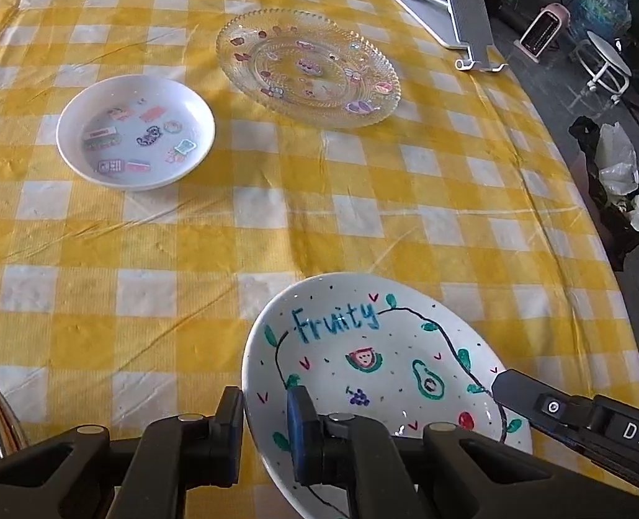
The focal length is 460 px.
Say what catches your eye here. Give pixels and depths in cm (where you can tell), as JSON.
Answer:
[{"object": "clear glass plate", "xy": [309, 68]}, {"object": "white sticker bowl", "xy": [136, 133], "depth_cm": 25.8}, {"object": "grey stand", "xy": [461, 20], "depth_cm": 41.5}]

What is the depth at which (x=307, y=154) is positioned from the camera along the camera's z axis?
29.8 centimetres

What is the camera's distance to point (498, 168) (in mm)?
362

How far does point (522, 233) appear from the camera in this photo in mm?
333

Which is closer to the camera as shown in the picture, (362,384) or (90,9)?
(362,384)

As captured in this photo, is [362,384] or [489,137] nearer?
[362,384]

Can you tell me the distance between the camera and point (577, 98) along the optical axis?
152.7cm

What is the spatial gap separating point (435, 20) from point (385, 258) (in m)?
0.328

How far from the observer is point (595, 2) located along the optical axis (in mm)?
1564

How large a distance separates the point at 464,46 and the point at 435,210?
247 mm

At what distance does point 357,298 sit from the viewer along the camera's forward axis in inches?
7.76

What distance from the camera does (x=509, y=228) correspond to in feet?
1.085

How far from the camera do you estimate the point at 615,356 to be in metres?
0.313

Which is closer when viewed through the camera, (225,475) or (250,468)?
(225,475)

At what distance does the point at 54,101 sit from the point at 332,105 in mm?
193

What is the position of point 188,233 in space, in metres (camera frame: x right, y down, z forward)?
(-0.070, -0.014, 0.242)

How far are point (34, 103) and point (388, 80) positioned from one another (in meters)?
0.263

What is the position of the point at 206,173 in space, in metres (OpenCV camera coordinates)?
(-0.066, -0.051, 0.264)
